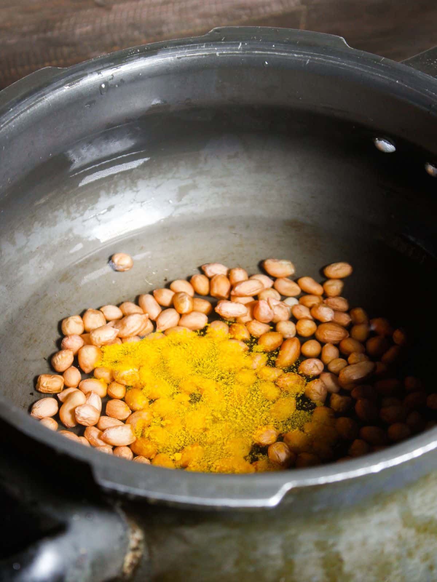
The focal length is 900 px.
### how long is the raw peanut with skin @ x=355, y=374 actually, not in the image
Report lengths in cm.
1.7

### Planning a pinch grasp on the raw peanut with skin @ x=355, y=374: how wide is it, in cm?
0.8

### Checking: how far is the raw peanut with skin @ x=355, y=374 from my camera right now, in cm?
38.1

